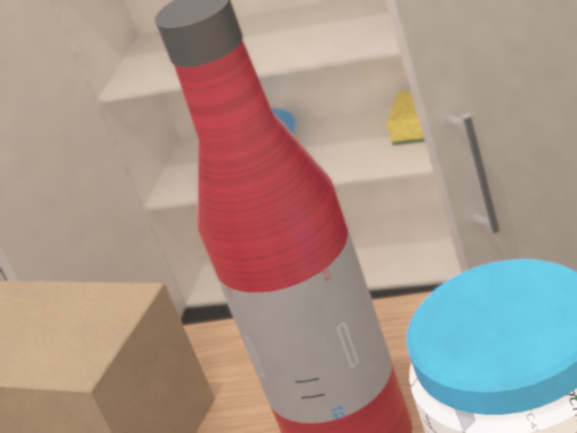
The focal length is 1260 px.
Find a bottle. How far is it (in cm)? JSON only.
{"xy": [279, 240], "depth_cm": 50.4}
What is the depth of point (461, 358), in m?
0.448
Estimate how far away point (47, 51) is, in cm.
175.5
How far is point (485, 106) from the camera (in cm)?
144.6
